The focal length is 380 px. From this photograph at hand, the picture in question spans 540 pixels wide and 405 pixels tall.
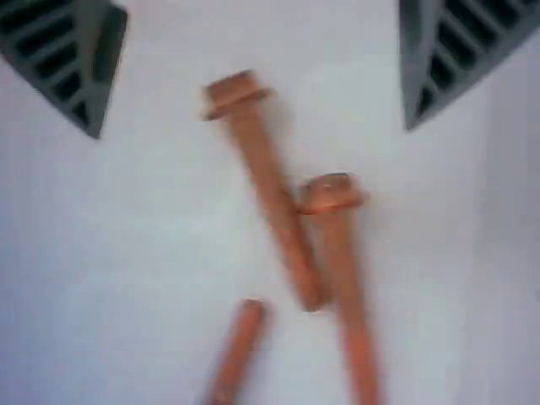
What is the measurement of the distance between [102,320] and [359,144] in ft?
0.65

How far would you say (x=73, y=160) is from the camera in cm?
25.3

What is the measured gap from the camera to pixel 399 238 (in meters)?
0.24

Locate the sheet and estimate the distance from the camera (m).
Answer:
(110, 253), 0.245 m

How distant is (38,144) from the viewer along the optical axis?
25.5 centimetres

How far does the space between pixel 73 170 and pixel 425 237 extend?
0.23 meters

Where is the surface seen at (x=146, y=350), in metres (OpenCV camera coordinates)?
(-0.071, 0.095, 0.238)

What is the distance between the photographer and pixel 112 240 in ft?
0.81

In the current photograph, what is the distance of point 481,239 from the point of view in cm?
23.9

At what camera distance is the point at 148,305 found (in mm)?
241

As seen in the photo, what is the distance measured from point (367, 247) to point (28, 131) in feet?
0.77

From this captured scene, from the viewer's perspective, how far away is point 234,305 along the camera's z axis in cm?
23.9

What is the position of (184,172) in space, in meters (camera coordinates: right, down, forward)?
(-0.050, -0.016, 0.250)

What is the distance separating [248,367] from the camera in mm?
235

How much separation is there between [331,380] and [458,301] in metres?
0.09
